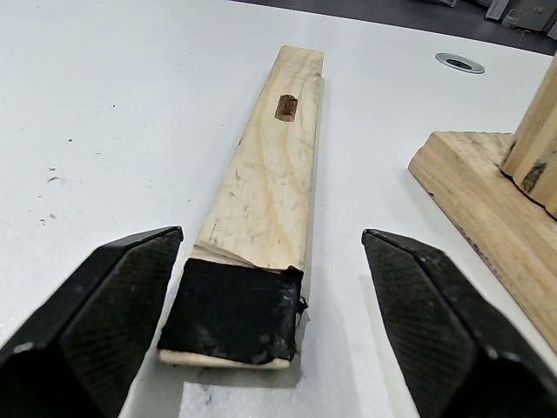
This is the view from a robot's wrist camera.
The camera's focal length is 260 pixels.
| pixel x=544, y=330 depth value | 10.4 cm. |
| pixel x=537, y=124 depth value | 11.0 cm. |
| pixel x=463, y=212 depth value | 13.4 cm. |
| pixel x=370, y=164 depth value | 16.7 cm. |
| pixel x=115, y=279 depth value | 6.1 cm. |
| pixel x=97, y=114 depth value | 16.3 cm. |
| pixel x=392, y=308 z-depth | 7.7 cm. |
